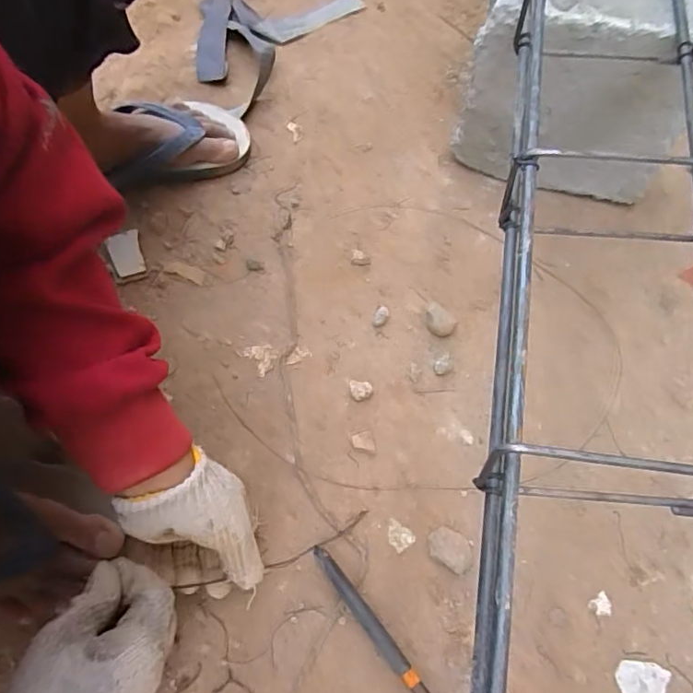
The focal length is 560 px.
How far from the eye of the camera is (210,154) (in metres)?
0.642

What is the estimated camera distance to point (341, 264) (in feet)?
2.011

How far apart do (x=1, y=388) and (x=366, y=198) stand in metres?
0.437

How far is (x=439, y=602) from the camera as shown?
0.469 meters

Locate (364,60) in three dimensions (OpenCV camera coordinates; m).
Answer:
(0.024, -0.380, 0.751)

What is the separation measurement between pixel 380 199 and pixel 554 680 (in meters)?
0.493

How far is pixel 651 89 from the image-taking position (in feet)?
1.713

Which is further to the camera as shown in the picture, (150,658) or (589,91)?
(589,91)

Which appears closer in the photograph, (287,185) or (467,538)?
(467,538)

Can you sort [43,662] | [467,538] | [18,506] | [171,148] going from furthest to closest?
[171,148] > [467,538] > [18,506] > [43,662]

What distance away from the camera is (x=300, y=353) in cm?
56.5

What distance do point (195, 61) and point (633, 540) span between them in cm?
75.6

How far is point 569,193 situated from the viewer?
2.171 feet

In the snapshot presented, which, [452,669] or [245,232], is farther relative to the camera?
[245,232]

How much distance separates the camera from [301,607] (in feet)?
1.519

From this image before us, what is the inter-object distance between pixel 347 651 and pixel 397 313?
1.037 ft

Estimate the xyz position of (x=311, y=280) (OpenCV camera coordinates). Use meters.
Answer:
(-0.038, -0.071, 0.604)

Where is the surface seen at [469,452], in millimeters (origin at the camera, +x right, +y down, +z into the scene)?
(115, 99, 525)

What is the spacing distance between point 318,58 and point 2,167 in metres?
0.592

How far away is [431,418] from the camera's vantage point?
21.16 inches

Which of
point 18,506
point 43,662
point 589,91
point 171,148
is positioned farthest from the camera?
point 171,148

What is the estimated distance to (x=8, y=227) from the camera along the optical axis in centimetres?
27.6

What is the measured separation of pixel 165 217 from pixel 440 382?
0.353 metres
